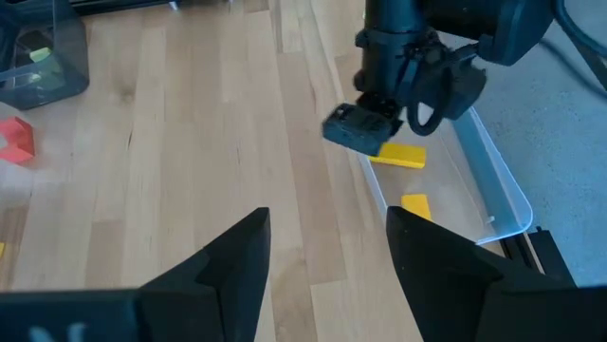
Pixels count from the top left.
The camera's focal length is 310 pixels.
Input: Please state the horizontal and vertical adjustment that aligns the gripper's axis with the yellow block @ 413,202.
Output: 5.1 inches to the right and 4.6 inches down
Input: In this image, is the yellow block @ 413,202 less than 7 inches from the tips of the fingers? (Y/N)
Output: N
